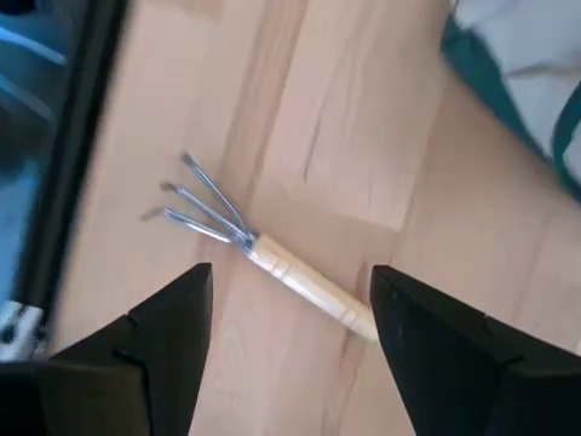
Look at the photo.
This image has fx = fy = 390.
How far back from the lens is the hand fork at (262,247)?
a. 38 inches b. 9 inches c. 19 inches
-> b
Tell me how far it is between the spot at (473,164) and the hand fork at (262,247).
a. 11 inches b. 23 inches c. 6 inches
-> c
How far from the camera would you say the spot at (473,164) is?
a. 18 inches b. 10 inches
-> b
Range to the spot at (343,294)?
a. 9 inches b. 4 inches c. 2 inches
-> a
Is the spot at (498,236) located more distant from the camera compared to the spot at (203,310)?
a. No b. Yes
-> b
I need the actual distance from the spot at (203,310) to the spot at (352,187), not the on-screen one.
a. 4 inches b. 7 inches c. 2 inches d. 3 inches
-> b
